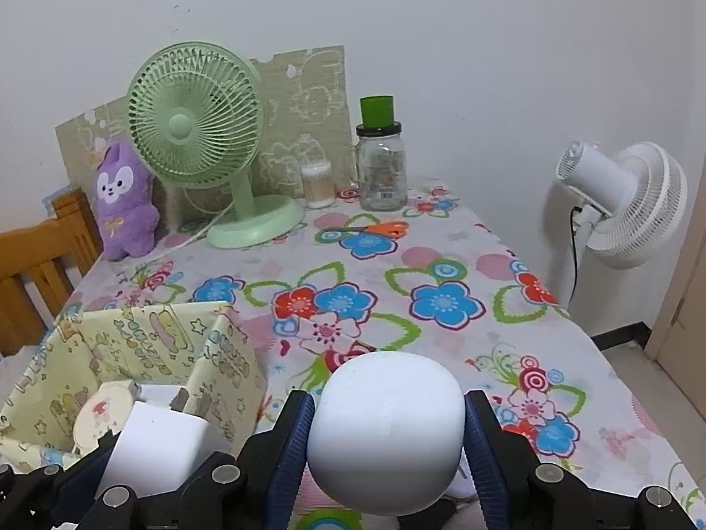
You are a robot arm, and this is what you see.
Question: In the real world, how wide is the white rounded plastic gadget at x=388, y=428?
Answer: 0.044 metres.

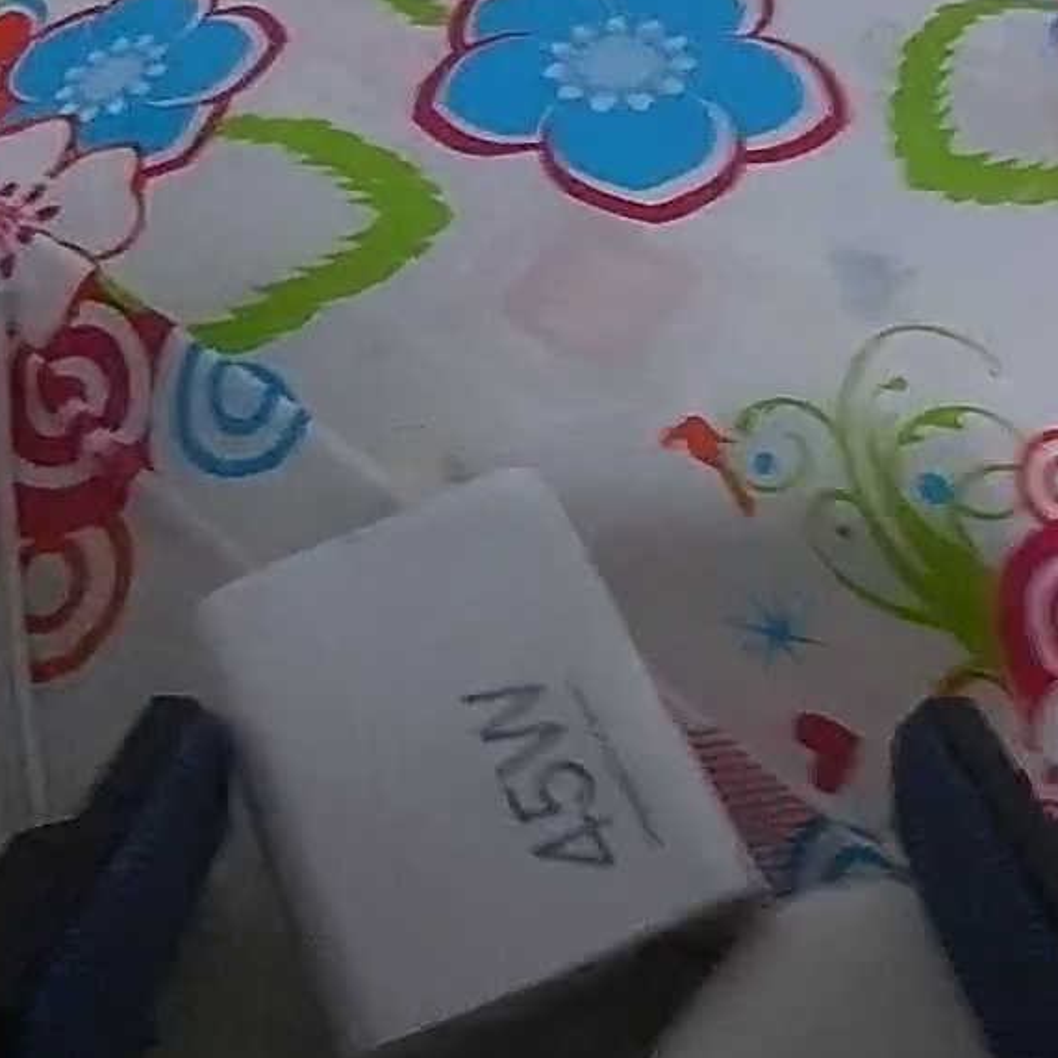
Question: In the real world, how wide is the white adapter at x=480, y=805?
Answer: 0.043 metres.

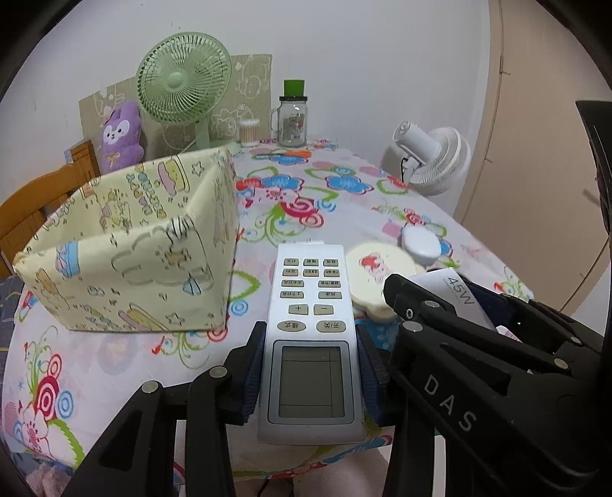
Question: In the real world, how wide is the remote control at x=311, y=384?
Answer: 0.042 metres.

